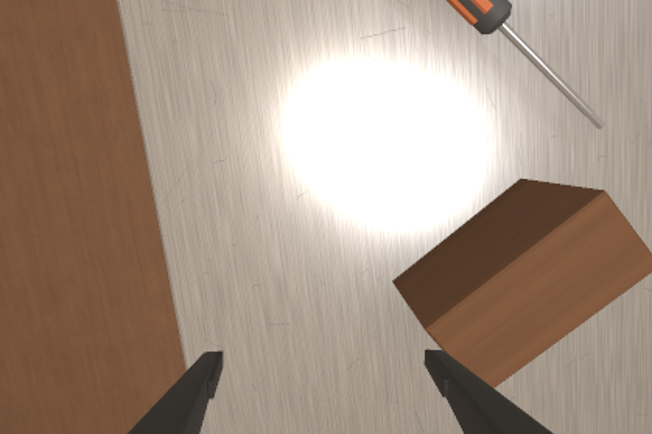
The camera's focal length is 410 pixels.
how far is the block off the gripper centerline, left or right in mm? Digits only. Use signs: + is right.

85

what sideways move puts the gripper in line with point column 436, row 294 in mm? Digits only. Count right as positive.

57

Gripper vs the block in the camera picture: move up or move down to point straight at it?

up

